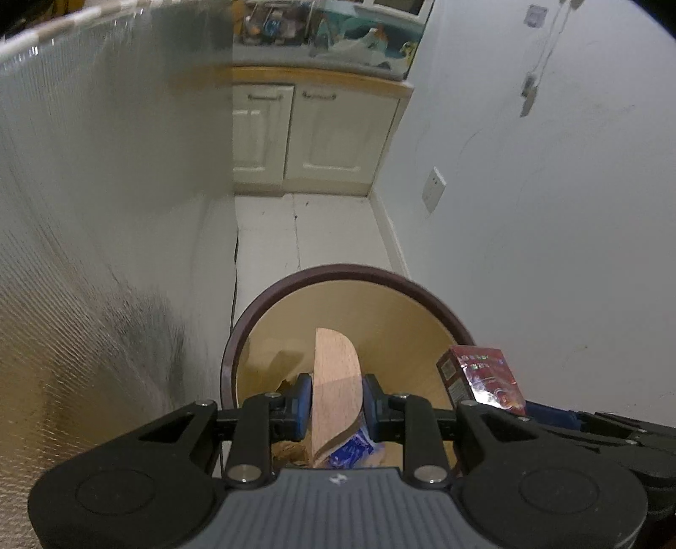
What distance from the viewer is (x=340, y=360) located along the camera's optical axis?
0.535 feet

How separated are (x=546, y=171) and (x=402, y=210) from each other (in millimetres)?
584

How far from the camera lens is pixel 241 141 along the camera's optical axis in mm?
905

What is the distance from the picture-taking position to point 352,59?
0.758 meters

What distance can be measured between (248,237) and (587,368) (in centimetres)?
99.1

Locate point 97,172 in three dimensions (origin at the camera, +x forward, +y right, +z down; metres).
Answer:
(0.156, -0.166, -0.094)

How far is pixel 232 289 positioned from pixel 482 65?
86.8 cm

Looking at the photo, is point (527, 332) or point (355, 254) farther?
point (355, 254)

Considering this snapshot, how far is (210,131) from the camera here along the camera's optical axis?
0.508m

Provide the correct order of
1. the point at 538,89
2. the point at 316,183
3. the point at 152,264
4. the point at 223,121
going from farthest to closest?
the point at 316,183
the point at 223,121
the point at 538,89
the point at 152,264

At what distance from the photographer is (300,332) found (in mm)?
371

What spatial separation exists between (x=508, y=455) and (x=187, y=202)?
0.485 meters

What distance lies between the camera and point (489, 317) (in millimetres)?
612

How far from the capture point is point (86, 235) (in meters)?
0.154

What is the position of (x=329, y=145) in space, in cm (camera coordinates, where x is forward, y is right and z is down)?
(99.9, -2.9, -57.1)

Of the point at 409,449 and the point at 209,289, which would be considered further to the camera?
the point at 209,289

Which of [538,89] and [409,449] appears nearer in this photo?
[409,449]

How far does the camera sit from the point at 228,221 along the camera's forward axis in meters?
0.811

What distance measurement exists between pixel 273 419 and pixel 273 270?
34.93 inches

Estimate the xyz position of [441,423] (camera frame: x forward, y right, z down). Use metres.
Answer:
(0.092, 0.033, 0.037)

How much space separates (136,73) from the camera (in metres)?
0.170

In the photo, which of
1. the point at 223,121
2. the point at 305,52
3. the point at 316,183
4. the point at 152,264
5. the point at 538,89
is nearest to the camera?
the point at 152,264

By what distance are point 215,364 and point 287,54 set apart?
92.9 centimetres
